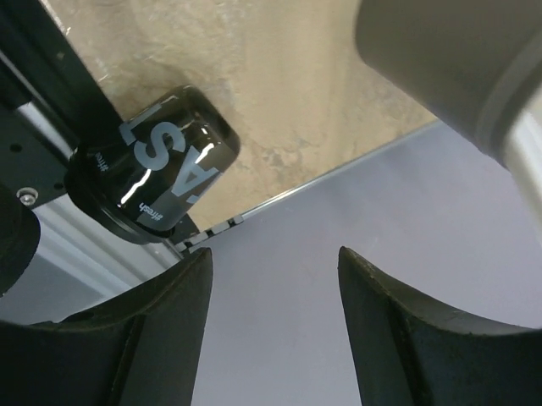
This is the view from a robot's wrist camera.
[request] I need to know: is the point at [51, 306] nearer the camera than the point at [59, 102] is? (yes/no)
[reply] no
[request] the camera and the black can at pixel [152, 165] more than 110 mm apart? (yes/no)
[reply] yes
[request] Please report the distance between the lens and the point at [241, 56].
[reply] Roughly 252 mm from the viewpoint.
